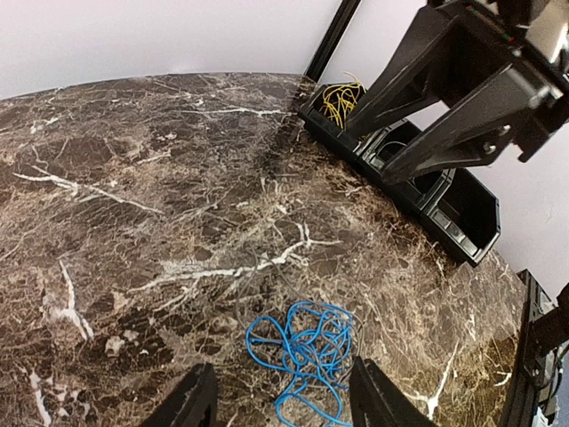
Who's closer to the camera, the point at (192, 105) or the black bin seen at (340, 100)?
the point at (192, 105)
Next: the point at (175, 409) or the point at (460, 277), which is closer to the camera?
the point at (175, 409)
What's the range from the camera to the point at (486, 363)? Report lengths in centimetres. Round it.
roughly 30 centimeters
For this image, determine the depth of the point at (237, 122). Report lengths in centimetres. Round it.
roughly 43 centimeters
I want to know how far the point at (226, 348) is from the camera. Report lengths in centimetres. Round it.
roughly 21 centimeters
